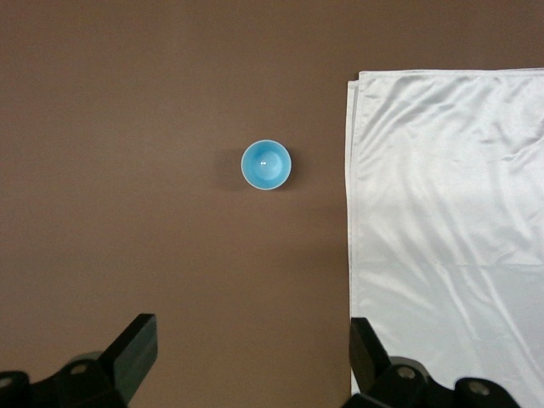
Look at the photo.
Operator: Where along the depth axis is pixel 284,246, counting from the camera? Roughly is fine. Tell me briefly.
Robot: Roughly 607 millimeters from the viewpoint.
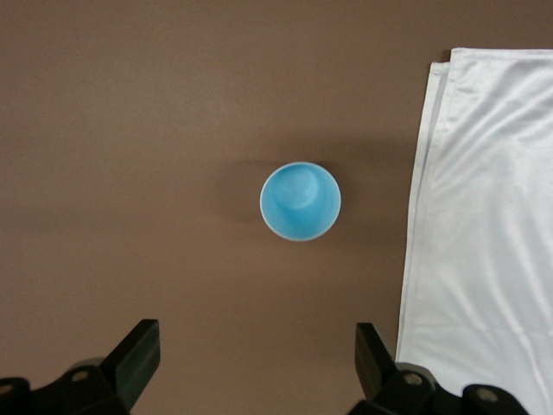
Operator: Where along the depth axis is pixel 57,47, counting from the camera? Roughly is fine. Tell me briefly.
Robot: Roughly 365 millimeters from the viewpoint.
